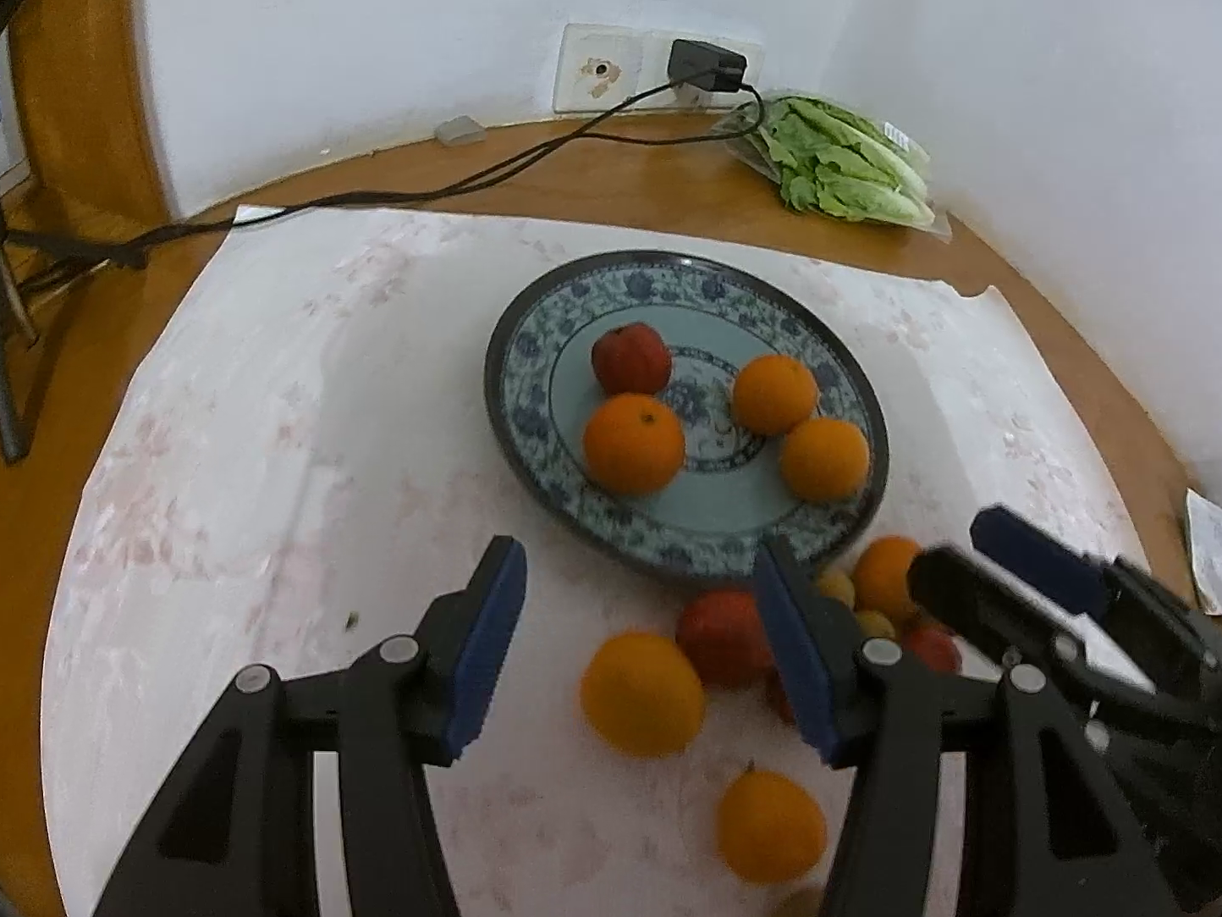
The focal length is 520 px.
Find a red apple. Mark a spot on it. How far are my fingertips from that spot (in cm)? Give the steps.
Where the fingertips would meet: at (636, 552), depth ≈ 13.1 cm
Red apple: at (631, 359), depth ≈ 19.6 cm
Forward = object depth - fingertip depth = 19.6 - 13.1 = 6.5 cm
Right of the fingertips ≈ -0.2 cm
Down from the fingertips ≈ -5.6 cm
Distance = √(forward² + right² + down²) = √(6.5² + (-0.2)² + (-5.6)²) = 8.6 cm
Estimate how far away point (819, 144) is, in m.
0.394
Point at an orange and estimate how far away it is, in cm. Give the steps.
Location: (631, 439)
Opposite edges: (583, 444), (684, 444)
Size in pixels = 684 - 583 = 101 px
Real size ≈ 3.4 cm
Depth = focal length · real size / size in pixels = 520 · 3.4 / 101 = 17.5 cm
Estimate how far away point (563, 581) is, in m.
0.167
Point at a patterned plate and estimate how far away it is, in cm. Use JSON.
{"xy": [716, 317], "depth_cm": 26.0}
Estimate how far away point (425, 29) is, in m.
0.278
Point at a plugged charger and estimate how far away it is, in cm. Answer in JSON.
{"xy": [701, 64], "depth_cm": 39.8}
